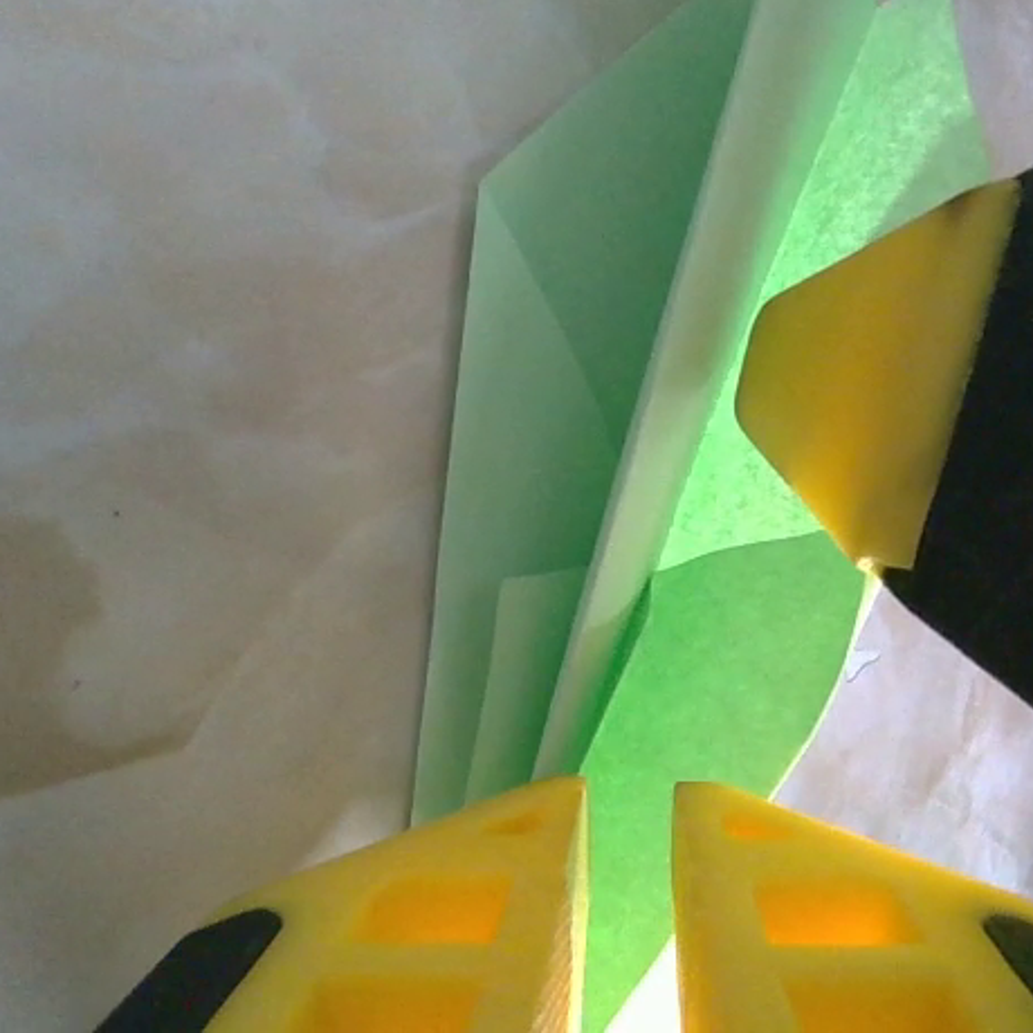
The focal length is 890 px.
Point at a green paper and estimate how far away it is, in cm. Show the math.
Pixel: (582, 214)
Endpoints: (413, 791), (630, 52)
Size in pixels = √((630 − 413)² + (791 − 52)²) = 770 px
Actual size ≈ 9.5 cm
Depth = focal length × actual size ÷ size in pixels = 890 × 9.5 ÷ 770 = 11.0 cm
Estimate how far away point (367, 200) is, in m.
0.089
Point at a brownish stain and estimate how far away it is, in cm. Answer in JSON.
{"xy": [7, 589], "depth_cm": 7.0}
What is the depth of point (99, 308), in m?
0.072
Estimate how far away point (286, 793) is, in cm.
9.0
